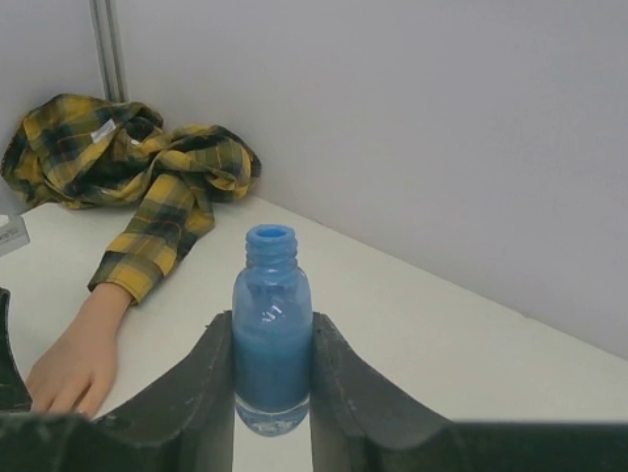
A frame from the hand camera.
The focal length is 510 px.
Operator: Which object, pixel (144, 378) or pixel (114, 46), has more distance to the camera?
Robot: Pixel (114, 46)
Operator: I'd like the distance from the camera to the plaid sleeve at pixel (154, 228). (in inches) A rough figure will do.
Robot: 27 inches
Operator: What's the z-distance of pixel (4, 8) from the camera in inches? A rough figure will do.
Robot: 28 inches
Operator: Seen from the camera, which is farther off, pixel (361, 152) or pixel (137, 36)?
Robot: Pixel (137, 36)
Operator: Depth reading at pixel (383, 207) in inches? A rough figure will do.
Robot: 28 inches
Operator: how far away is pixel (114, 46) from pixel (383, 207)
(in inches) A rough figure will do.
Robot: 21 inches
